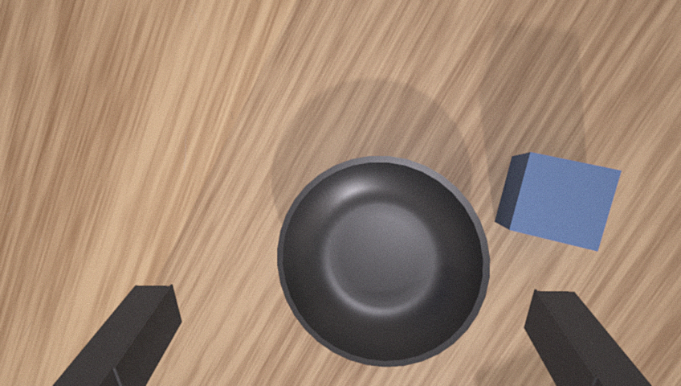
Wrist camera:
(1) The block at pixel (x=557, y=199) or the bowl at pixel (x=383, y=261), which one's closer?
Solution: block
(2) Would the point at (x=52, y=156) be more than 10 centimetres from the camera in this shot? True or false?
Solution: True.
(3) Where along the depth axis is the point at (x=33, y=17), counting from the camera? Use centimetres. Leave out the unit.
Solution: 22.7
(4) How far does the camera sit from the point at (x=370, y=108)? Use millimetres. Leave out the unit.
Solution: 188
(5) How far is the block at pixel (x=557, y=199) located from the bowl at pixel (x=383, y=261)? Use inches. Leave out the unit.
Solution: 3.3
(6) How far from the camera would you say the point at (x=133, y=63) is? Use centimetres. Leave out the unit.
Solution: 21.4
